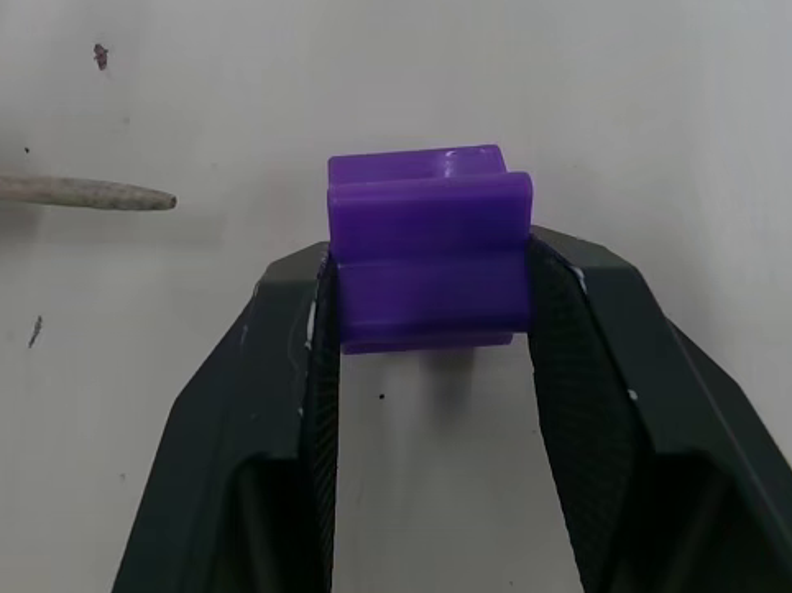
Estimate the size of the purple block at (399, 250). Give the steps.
Real size ≈ 2.7 cm
Endpoints: (332, 254), (524, 243)
Size in the image = √((524 − 332)² + (254 − 243)²) = 192 px
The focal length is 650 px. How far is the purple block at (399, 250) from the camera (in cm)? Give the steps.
Depth = focal length × real size ÷ size in the image = 650 × 2.7 ÷ 192 = 9.1 cm
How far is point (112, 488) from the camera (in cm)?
10.5
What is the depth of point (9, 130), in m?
0.135
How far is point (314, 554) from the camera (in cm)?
6.7
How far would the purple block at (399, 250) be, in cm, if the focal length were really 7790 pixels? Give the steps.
Depth = focal length × real size ÷ size in the image = 7790 × 2.7 ÷ 192 = 109.5 cm
